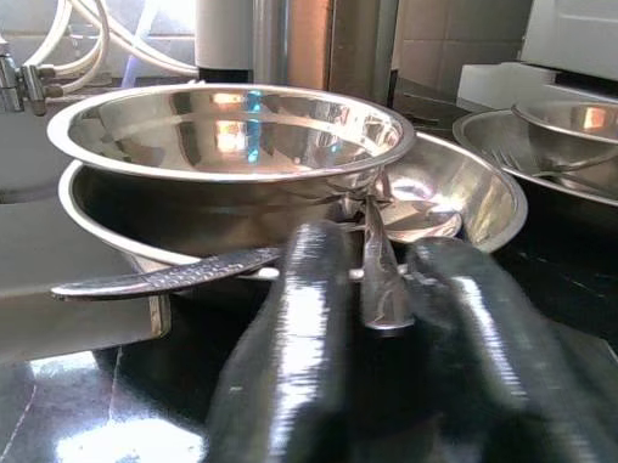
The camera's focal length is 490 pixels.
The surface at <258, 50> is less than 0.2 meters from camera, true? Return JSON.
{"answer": false}
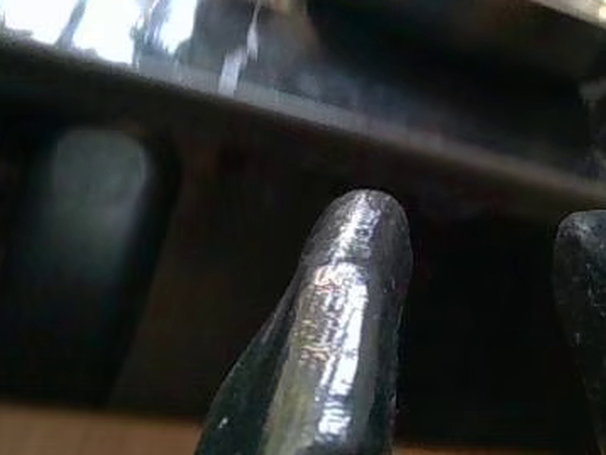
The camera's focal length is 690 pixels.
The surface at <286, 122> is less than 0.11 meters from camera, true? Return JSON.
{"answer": false}
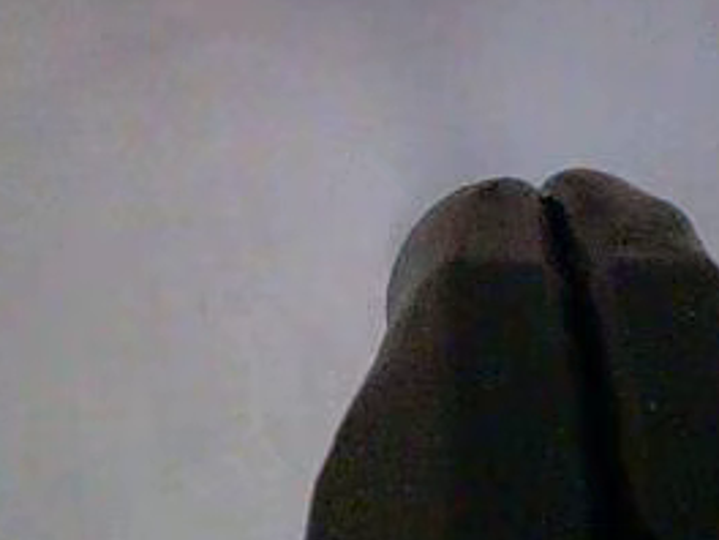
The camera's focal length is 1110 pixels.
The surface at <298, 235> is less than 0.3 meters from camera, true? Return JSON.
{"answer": false}
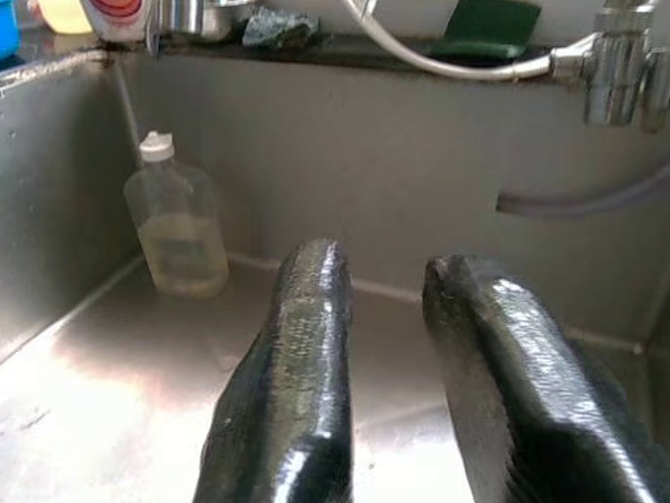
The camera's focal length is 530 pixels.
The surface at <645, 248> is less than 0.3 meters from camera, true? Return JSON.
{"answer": false}
